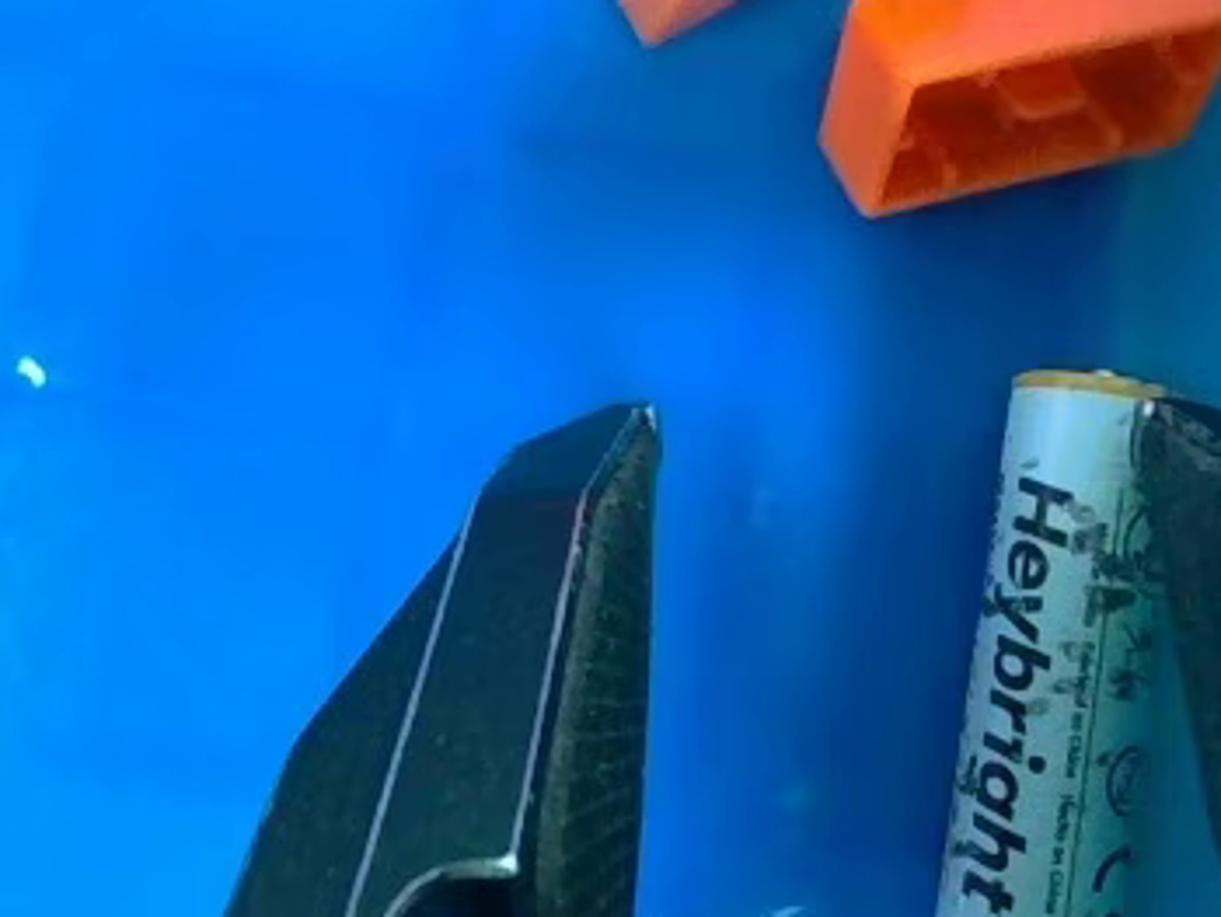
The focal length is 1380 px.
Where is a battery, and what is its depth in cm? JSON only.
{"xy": [1048, 782], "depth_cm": 11.2}
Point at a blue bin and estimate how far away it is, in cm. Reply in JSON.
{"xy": [141, 148], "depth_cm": 11.7}
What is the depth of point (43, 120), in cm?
11.7
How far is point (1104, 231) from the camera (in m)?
0.131
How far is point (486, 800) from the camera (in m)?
0.063
